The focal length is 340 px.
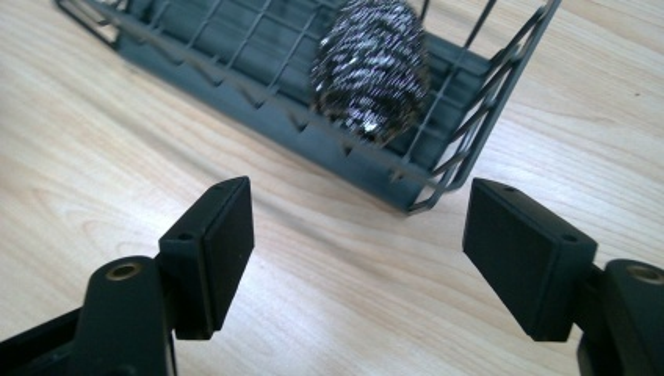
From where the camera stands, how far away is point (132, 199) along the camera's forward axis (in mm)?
230

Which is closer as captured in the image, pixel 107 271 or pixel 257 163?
pixel 107 271

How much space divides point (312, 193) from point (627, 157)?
7.69 inches

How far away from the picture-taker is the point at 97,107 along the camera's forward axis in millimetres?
242

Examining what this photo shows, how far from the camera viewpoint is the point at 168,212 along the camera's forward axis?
227mm

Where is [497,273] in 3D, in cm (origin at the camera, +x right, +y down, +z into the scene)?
(4.4, 2.3, 9.0)

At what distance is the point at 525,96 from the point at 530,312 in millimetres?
184

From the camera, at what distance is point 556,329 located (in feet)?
0.24

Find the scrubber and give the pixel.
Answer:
[371,66]

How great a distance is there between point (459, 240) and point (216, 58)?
18.8 cm

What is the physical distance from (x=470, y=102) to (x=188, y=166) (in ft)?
0.59

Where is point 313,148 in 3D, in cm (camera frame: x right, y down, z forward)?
(-1.1, -2.4, 20.8)

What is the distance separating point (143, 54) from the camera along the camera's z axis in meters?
0.23

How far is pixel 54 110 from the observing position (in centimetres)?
24.5

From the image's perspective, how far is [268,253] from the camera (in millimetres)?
218

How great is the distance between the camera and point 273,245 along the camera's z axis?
0.22 m

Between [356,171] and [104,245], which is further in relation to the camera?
[104,245]

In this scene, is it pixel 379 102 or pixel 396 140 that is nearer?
pixel 379 102
